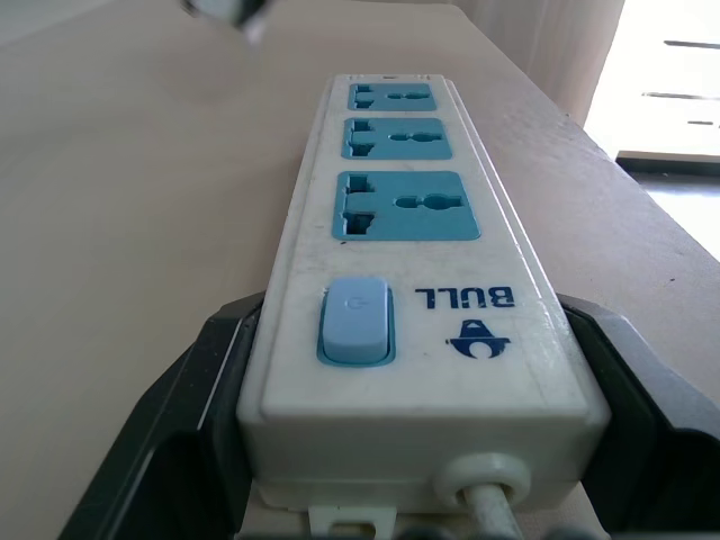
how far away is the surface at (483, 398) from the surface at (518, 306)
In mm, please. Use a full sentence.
distance from the surface at (518, 306) to the surface at (483, 398) is roughly 21 mm

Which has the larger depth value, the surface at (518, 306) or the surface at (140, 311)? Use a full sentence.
Looking at the surface at (518, 306) and the surface at (140, 311), the one further back is the surface at (140, 311).

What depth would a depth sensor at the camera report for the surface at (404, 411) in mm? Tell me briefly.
The depth of the surface at (404, 411) is 66 mm.

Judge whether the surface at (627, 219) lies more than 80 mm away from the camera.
Yes

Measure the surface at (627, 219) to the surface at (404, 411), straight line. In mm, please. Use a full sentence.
The vector from the surface at (627, 219) to the surface at (404, 411) has a length of 152 mm.

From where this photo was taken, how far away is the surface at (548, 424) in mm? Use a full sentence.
Along the camera's viewing axis, the surface at (548, 424) is 65 mm out.

